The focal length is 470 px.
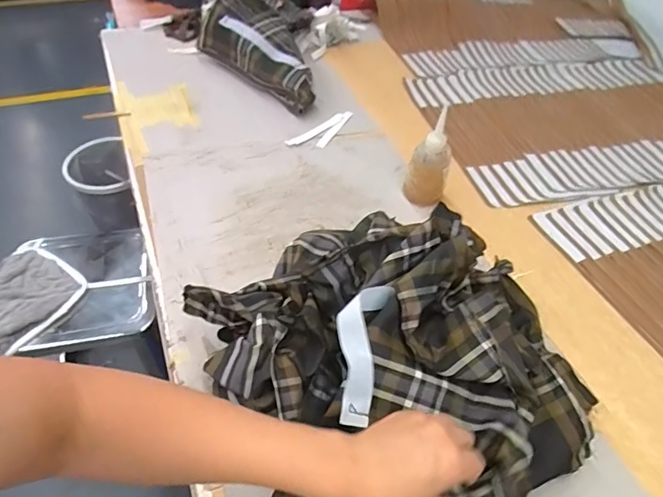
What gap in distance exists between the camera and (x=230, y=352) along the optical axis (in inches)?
18.94

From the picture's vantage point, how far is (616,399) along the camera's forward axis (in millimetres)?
553

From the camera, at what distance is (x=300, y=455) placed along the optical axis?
32.9 centimetres

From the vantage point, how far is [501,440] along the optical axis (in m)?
0.424

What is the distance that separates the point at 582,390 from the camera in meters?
0.539

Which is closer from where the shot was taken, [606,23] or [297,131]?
[297,131]

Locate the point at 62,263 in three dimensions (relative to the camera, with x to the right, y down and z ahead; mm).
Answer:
(-535, 29, 941)

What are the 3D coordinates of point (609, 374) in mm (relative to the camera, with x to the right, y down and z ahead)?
(339, 154, 577)

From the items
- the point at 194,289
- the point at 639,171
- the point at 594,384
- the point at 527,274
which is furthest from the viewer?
the point at 639,171

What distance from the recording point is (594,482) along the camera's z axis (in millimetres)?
479

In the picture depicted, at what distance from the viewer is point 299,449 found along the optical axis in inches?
12.98

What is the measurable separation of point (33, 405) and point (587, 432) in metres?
0.499

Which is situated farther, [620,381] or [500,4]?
[500,4]

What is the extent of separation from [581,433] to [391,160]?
0.518m

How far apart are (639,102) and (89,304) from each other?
1.201 m

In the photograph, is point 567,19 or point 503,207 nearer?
point 503,207

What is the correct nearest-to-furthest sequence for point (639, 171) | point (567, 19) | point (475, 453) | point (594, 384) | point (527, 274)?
point (475, 453) → point (594, 384) → point (527, 274) → point (639, 171) → point (567, 19)

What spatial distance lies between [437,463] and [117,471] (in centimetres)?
21.8

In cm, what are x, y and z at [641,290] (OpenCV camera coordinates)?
(44.3, 6.0, 67.5)

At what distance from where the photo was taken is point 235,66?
38.10 inches

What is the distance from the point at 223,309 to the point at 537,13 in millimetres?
1308

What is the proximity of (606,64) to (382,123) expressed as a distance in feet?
2.098

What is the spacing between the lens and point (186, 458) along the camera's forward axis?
1.050ft
